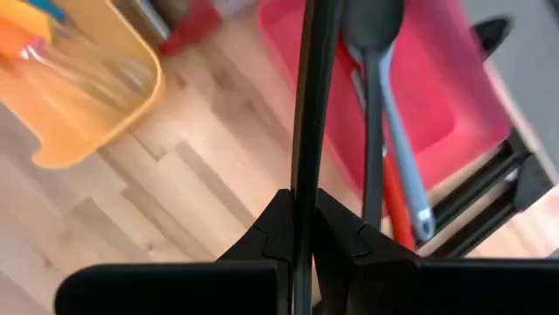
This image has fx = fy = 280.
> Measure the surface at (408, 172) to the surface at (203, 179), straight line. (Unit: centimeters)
23 cm
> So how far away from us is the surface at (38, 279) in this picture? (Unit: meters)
0.34 m
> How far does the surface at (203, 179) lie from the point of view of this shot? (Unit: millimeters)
345 mm
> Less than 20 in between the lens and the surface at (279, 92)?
yes
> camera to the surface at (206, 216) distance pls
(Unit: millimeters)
351 mm
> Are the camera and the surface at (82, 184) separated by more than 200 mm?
yes
